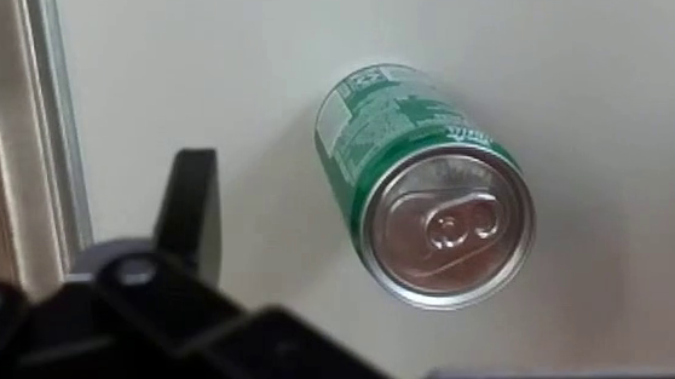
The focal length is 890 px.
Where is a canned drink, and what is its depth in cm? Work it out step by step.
Location: (434, 201)
Opposite edges: (344, 215), (505, 150)
Apparent size = √((505 − 344)² + (215 − 150)²) = 174 px
Real size ≈ 5.3 cm
Distance = focal length × real size ÷ apparent size = 890 × 5.3 ÷ 174 = 27.1 cm
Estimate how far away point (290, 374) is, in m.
0.089
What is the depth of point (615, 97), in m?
0.375
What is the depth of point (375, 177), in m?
0.267
